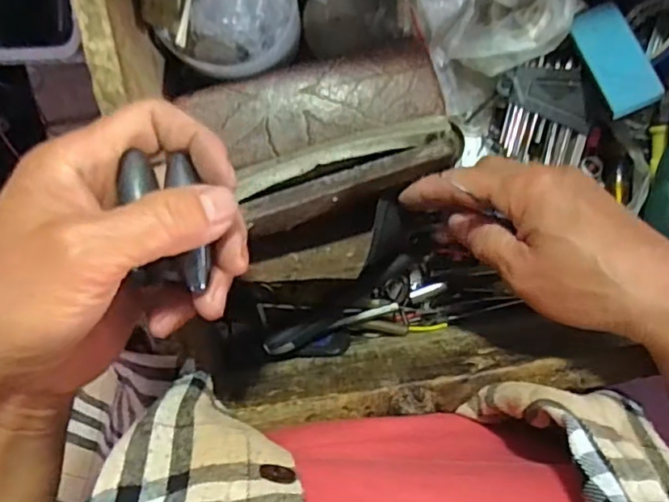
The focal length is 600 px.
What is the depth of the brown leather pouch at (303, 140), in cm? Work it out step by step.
Edges: (233, 166), (440, 87)
Actual span ~ 12.0 cm
Apparent span = sqrt((440 - 233)**2 + (166 - 87)**2) = 222 px
Depth = focal length * actual span / apparent span = 600 * 12.0 / 222 = 32.4 cm
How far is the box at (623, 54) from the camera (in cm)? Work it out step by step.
Edges: (588, 9), (642, 109)
Actual span ~ 6.6 cm
Apparent span = sqrt((642 - 588)**2 + (109 - 9)**2) = 114 px
Depth = focal length * actual span / apparent span = 600 * 6.6 / 114 = 34.7 cm
